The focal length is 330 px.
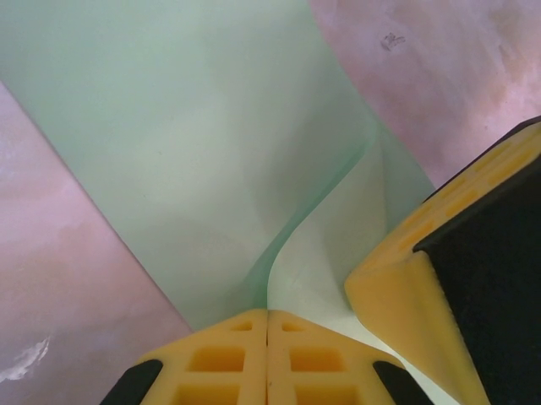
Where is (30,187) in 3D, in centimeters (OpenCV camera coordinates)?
(-5.8, -0.4, 8.1)

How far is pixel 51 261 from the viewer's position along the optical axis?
0.080m

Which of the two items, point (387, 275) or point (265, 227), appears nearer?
point (387, 275)

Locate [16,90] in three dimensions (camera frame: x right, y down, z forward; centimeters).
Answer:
(-6.3, -2.9, 8.4)

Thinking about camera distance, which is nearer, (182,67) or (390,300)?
(390,300)

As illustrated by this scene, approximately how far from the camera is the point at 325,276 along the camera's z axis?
0.106m

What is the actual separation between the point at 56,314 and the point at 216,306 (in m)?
0.039

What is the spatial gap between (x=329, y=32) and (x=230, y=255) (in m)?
0.092

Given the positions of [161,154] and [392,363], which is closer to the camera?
[392,363]

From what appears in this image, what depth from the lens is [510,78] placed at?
164mm

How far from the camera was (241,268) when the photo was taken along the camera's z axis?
0.319 feet

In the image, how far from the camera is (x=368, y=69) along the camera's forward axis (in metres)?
0.130

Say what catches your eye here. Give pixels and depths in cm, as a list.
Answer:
- marbled tabletop (60, 278): 8.0 cm

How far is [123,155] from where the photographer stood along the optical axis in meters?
0.091

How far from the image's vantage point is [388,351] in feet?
0.358

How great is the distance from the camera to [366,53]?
131 millimetres
